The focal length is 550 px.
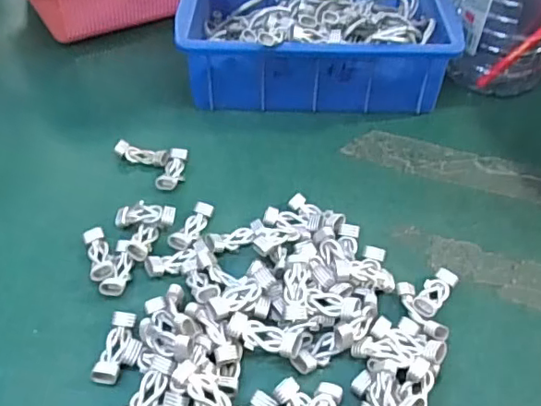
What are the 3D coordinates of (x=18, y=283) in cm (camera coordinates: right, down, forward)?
(-17.0, 5.4, 37.2)

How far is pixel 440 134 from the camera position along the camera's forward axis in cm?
48.9

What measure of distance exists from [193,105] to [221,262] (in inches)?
7.29

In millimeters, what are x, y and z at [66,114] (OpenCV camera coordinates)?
(-188, -81, 508)

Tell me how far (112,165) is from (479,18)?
0.34 metres

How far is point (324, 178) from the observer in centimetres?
44.3

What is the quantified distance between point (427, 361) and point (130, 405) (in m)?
0.17

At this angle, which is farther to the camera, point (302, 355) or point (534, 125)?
point (534, 125)

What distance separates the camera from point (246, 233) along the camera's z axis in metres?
0.40

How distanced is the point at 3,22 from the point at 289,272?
479mm

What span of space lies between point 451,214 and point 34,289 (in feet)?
0.99

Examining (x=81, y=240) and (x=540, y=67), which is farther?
(x=540, y=67)

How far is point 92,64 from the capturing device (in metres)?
0.56

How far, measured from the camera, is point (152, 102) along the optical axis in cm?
51.5

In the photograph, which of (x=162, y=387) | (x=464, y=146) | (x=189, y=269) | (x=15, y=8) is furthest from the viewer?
(x=15, y=8)

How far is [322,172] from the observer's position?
1.473 ft

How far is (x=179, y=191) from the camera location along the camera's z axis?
1.412ft

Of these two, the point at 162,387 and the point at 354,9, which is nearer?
the point at 162,387

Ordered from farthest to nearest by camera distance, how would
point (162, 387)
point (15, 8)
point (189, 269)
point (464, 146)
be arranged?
point (15, 8), point (464, 146), point (189, 269), point (162, 387)

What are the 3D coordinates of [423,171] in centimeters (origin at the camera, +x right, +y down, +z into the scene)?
(12.5, -2.6, 44.9)

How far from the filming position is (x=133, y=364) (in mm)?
325

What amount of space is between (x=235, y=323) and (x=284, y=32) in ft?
0.82

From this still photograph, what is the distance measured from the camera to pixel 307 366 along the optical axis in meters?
0.32
